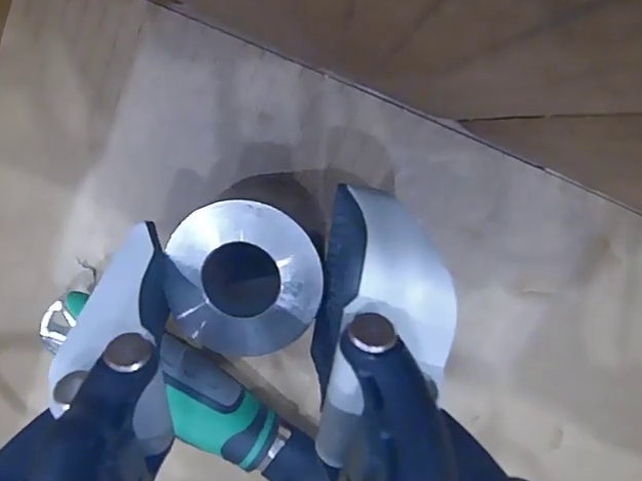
the short silver metal cylinder width	36 mm.
the short silver metal cylinder camera depth	109 mm.
